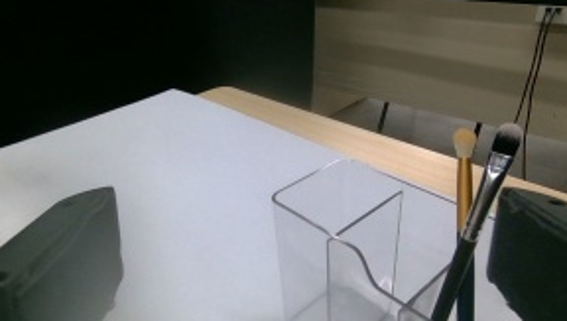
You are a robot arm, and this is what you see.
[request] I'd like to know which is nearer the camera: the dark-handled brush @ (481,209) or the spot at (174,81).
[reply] the dark-handled brush @ (481,209)
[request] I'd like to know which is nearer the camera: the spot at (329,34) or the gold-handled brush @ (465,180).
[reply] the gold-handled brush @ (465,180)
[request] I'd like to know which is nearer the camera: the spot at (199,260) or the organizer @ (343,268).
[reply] the organizer @ (343,268)
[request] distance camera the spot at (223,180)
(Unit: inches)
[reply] 17.4 in
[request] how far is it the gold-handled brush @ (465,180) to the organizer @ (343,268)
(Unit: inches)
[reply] 2.8 in
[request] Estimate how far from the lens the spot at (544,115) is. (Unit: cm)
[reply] 134.2 cm
